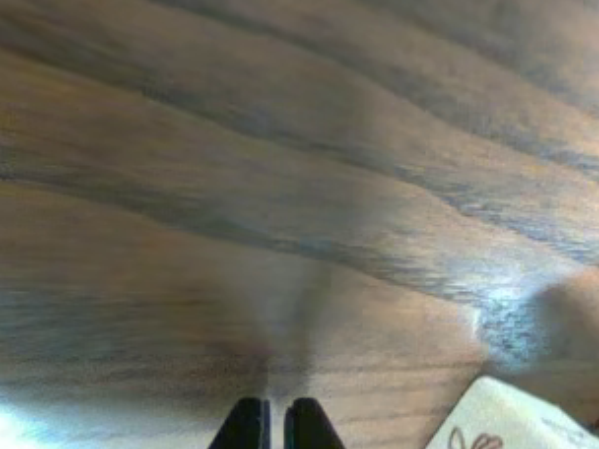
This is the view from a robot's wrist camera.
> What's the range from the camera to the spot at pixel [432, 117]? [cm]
9.4 cm.
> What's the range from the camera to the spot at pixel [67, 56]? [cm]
6.9 cm.
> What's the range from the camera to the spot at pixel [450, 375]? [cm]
11.9 cm.
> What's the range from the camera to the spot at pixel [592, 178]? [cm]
11.4 cm.
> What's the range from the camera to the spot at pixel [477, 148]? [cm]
10.0 cm.
